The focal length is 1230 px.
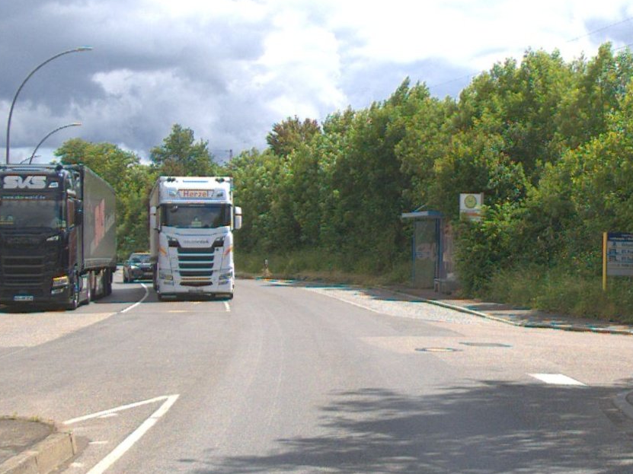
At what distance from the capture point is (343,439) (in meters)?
10.0

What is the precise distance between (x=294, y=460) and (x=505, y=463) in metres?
1.55

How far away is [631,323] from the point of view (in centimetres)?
2968

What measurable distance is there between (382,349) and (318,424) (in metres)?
9.46

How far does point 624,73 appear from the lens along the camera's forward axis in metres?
37.3

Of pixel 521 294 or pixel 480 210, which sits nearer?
pixel 521 294

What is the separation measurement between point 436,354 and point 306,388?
5.18 metres

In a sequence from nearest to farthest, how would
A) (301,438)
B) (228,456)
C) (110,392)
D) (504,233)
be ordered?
(228,456), (301,438), (110,392), (504,233)

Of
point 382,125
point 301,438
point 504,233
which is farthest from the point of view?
point 382,125

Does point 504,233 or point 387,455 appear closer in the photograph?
point 387,455

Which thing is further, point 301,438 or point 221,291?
point 221,291

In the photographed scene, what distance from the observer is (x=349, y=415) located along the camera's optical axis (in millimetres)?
11434

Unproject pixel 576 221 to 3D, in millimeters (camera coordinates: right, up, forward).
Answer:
(7957, 463, 37289)

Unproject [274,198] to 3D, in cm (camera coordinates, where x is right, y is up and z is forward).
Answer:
(-265, 238, 7927)

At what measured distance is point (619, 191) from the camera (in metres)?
33.0

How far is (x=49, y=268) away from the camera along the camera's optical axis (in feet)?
112

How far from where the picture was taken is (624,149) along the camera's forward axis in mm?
32031

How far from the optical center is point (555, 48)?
154 feet

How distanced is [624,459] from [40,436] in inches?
168

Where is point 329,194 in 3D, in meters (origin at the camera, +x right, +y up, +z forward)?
(0.76, 2.34, 71.00)

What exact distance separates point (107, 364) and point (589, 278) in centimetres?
2020

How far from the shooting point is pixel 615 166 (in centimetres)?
3205

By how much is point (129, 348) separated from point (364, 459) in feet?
38.9
